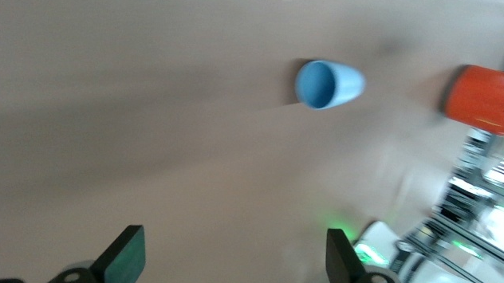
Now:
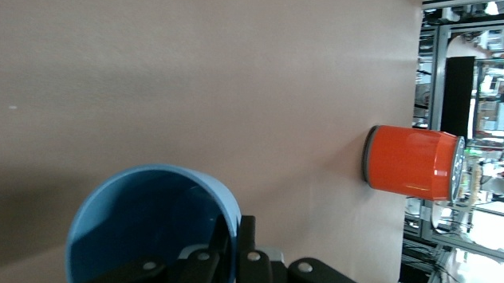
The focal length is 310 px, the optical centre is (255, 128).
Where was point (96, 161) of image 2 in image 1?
[304, 40]
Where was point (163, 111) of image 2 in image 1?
[340, 16]
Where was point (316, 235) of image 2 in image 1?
[393, 137]
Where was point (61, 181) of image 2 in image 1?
[289, 47]
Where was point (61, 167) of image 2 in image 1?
[291, 39]
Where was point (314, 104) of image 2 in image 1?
[424, 33]
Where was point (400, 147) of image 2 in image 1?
[483, 85]
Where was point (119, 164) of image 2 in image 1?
[313, 45]
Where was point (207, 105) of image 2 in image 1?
[362, 18]
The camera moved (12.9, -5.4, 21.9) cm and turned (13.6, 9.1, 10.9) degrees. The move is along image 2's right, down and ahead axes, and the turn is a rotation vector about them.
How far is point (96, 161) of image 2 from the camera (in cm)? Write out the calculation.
In image 1: (304, 40)
Lens distortion: small
Corrected for the turn = (304, 40) rotated by (-13.6, -9.1, -10.9) degrees = (244, 113)
Shift in x = 244 - 96 = 148 px
Pixels from centre = 244 - 255 = -11 px
Depth = (focal length * move right - pixels from centre * move ahead) / shift = (310 * 12.9 - (-11) * 21.9) / 148 = (3999 - (-240.9)) / 148 = 4239.9 / 148 = 28.6 cm
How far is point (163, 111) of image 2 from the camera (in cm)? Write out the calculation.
In image 1: (340, 16)
Lens distortion: small
Corrected for the turn = (340, 16) rotated by (-13.6, -9.1, -10.9) degrees = (272, 87)
Shift in x = 272 - 163 = 109 px
Pixels from centre = 272 - 255 = 17 px
Depth = (focal length * move right - pixels from centre * move ahead) / shift = (310 * 12.9 - 17 * 21.9) / 109 = (3999 - 372.3) / 109 = 3626.7 / 109 = 33.3 cm
